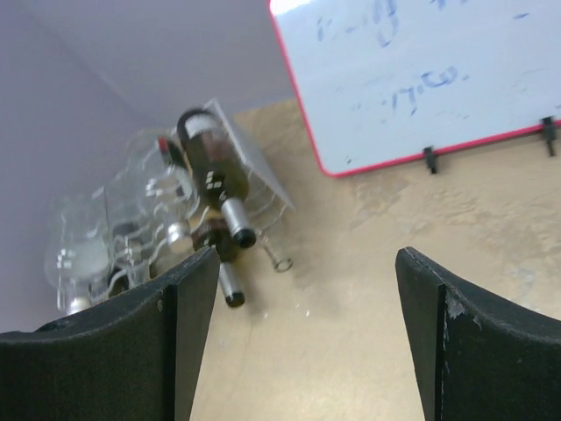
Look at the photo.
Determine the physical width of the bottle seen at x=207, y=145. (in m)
0.068 meters
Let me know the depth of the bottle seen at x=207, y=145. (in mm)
550 millimeters
